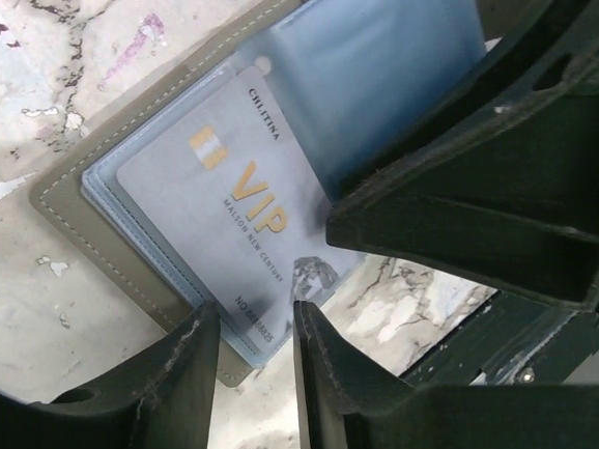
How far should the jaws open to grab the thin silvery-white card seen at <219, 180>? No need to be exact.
From the image, the width of the thin silvery-white card seen at <219, 180> is estimated at 5 cm.
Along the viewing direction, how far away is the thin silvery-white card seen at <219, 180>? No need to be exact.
The range from the camera to the thin silvery-white card seen at <219, 180> is 14 cm.
